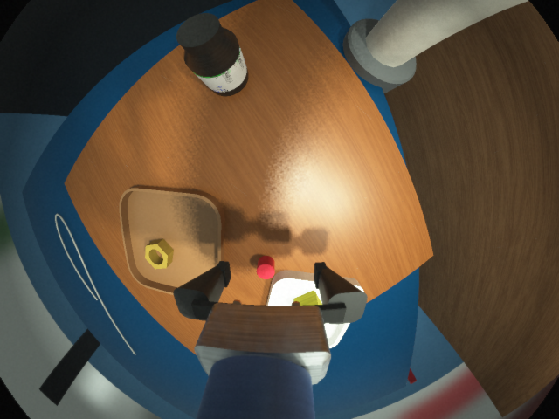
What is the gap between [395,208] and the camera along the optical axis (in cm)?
21.7

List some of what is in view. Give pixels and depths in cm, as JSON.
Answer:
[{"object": "bottle", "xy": [213, 54], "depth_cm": 10.5}, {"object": "cylinder", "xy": [265, 267], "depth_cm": 20.9}, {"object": "nut", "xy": [155, 257], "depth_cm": 21.7}, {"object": "tray", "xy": [176, 229], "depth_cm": 21.5}]

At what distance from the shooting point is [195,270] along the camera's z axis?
0.229 meters

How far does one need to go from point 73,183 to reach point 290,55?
1.174 feet

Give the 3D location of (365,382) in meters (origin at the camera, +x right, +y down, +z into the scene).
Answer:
(0.204, 0.410, 0.324)

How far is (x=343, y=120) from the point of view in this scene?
0.629 ft

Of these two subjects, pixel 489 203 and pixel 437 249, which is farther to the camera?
pixel 437 249

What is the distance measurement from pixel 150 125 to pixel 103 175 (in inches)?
4.10

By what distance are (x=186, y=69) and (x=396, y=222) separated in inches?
12.09

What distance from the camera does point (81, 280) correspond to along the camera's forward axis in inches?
9.64

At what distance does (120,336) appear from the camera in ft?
0.919

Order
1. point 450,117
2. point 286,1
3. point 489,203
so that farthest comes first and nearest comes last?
point 450,117 → point 489,203 → point 286,1

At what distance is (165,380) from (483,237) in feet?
2.623

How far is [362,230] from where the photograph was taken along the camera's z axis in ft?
0.730

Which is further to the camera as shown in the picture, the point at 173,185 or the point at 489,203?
the point at 489,203

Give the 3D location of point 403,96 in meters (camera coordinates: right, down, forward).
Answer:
(0.306, -0.280, 0.381)

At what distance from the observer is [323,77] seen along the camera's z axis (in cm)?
17.9

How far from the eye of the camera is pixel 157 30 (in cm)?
31.5
